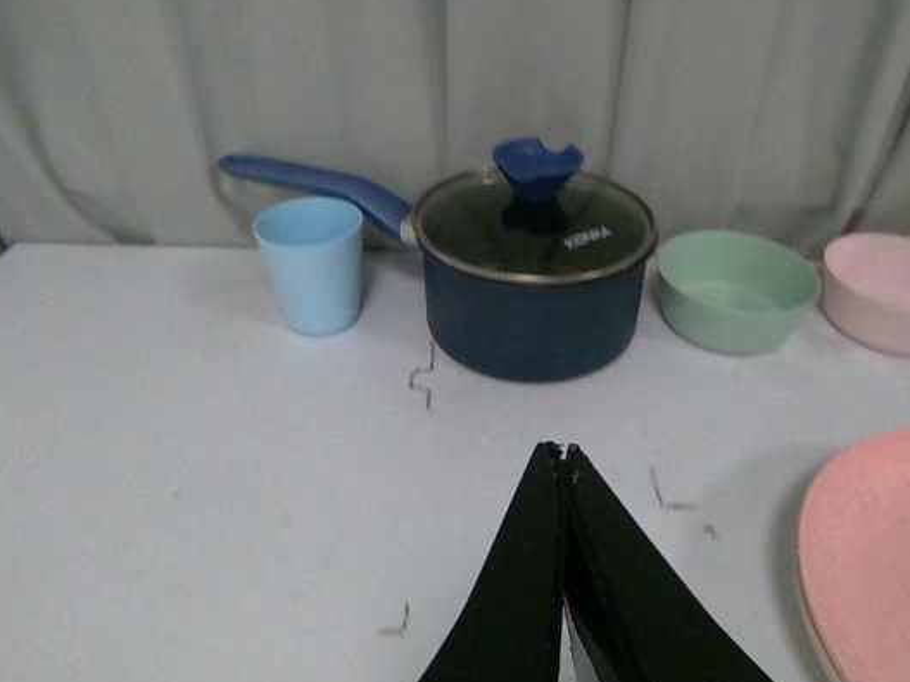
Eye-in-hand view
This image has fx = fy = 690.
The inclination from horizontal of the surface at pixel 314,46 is 85 deg.
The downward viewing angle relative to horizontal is 37 deg.
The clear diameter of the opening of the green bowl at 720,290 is 0.11 m.
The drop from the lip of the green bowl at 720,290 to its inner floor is 0.04 m.
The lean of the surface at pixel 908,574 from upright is 89 deg.
